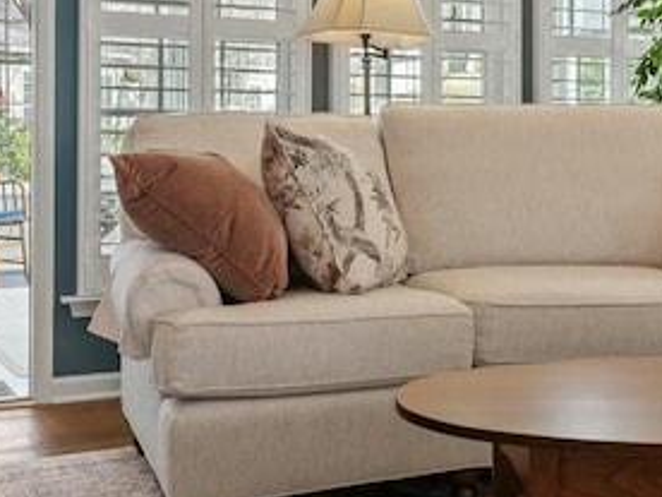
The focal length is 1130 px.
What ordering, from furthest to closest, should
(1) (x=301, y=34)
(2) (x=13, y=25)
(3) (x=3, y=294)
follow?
(2) (x=13, y=25) → (3) (x=3, y=294) → (1) (x=301, y=34)

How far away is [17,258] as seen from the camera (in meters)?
8.35

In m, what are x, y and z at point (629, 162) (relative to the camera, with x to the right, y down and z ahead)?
(0.94, -0.27, 3.48)

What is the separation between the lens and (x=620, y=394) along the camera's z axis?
186 centimetres

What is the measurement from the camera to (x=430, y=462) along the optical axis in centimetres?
270

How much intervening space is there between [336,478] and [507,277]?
2.50 feet

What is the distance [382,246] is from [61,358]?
1.60 meters

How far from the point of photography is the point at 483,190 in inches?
133

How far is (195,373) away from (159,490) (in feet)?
2.01

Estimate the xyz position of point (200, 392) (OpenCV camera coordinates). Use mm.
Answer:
(-273, 301, 2446)

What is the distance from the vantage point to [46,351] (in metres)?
4.01

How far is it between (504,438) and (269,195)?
1.37 m

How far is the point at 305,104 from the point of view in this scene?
4.30 meters

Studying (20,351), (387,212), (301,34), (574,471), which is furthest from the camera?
(20,351)

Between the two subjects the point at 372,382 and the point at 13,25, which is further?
the point at 13,25

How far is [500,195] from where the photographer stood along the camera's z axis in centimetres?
338

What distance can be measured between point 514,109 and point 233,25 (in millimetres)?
1201

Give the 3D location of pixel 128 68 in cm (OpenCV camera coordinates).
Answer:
(-72, -64, 402)

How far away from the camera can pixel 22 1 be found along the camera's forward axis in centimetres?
845

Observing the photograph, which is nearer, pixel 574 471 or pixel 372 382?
pixel 574 471

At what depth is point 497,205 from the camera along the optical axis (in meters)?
3.37

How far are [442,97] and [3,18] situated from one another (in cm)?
491

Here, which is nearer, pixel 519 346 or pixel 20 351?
pixel 519 346
